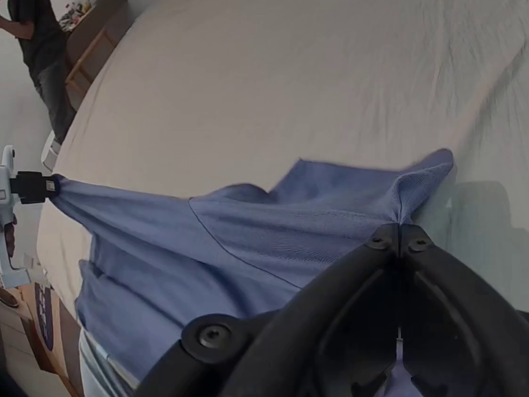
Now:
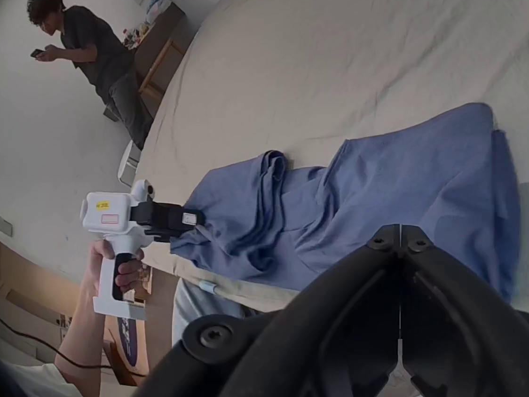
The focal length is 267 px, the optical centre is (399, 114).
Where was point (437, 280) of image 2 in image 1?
on the gripper
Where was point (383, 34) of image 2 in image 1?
[241, 173]
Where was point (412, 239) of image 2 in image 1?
on the gripper
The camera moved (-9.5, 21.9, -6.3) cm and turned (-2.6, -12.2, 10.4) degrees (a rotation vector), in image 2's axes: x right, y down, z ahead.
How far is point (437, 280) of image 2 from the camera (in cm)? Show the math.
Same point in image 1: it moves with the camera, so can't triangulate
Estimated depth ≈ 6.9 cm
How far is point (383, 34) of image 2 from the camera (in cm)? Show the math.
Same point in image 1: (241, 173)
Lens distortion: too large to triangulate
Estimated depth ≈ 40.8 cm
